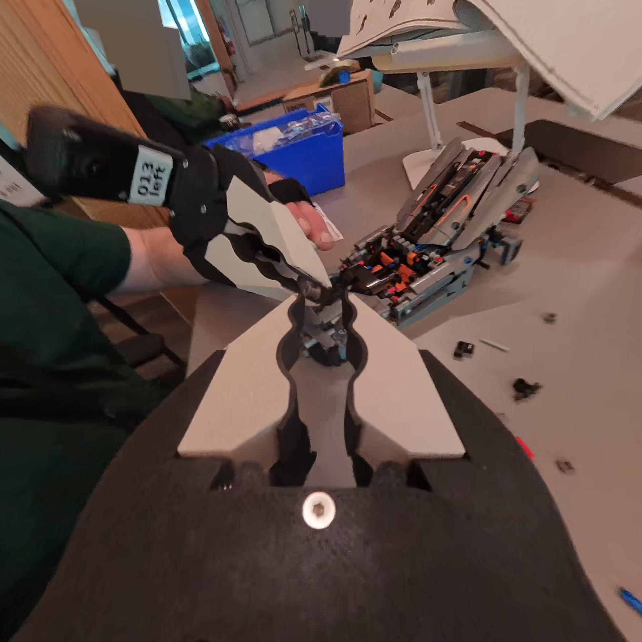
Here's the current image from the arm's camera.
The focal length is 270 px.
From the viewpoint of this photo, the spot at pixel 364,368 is 8.6 cm away.
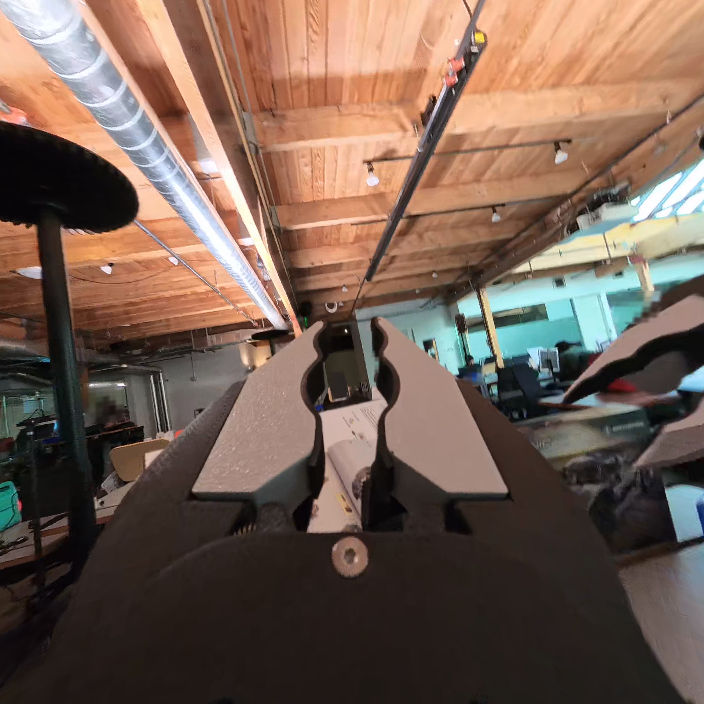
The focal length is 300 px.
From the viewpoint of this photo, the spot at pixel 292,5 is 172.2 cm away.
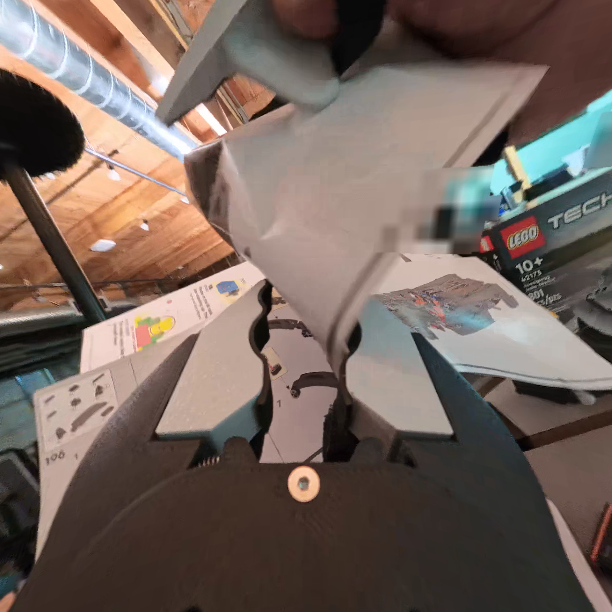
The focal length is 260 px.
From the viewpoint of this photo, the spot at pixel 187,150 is 216.7 cm away.
